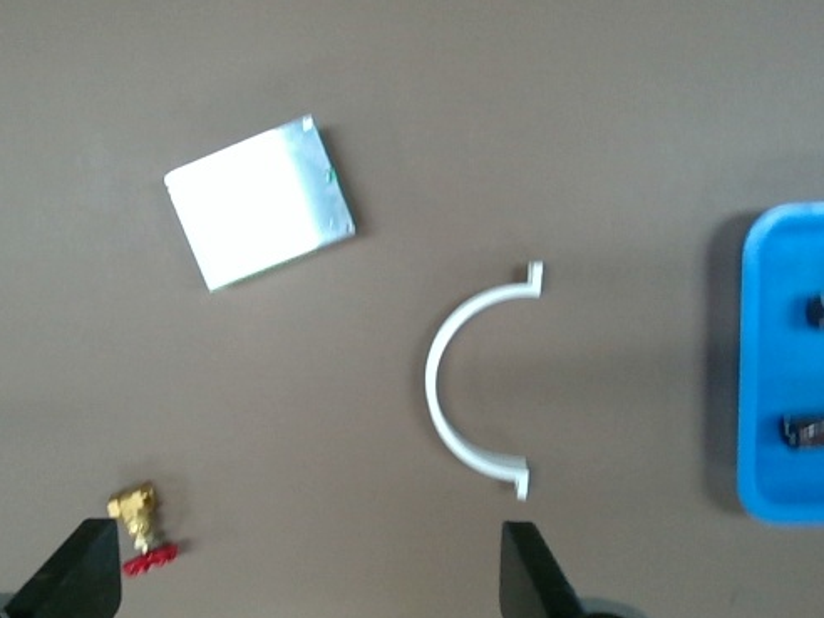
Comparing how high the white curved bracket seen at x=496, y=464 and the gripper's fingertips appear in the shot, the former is higher.
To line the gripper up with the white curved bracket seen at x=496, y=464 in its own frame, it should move 13.5cm right and 10.3cm down.
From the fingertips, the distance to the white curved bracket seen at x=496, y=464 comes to 42.0cm.
